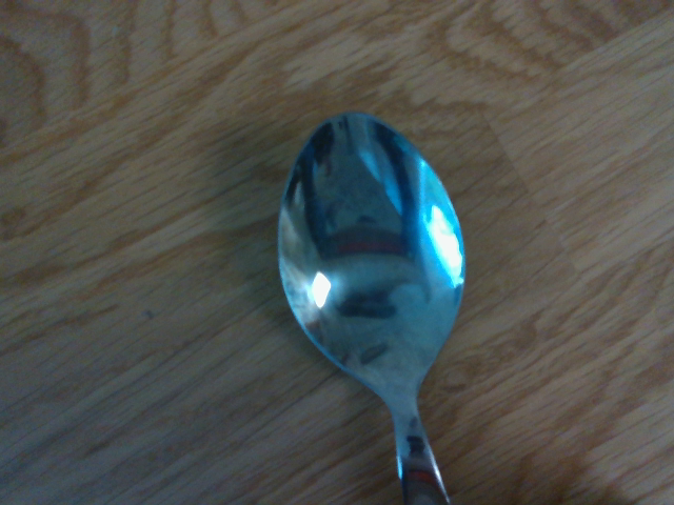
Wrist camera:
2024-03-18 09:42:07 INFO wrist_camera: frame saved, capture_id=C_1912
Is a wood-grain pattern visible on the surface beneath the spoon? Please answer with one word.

Yes

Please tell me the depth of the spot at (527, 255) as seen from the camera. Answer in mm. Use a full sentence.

The spot at (527, 255) lies at roughly 158 millimeters from the camera.

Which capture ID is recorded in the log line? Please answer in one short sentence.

The recorded capture ID is C_1912.

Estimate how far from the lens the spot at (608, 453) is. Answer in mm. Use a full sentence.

Looking through the camera, the spot at (608, 453) is about 150 millimeters away.

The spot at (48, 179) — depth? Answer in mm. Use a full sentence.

From where the picture was taken, the spot at (48, 179) is about 164 millimeters away.

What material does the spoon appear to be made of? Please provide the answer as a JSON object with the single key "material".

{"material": "metal"}

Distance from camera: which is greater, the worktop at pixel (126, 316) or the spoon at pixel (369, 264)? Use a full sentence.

Of the worktop at pixel (126, 316) and the spoon at pixel (369, 264), the more remote from the camera is the worktop.

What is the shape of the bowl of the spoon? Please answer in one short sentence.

The bowl of the spoon is oval.

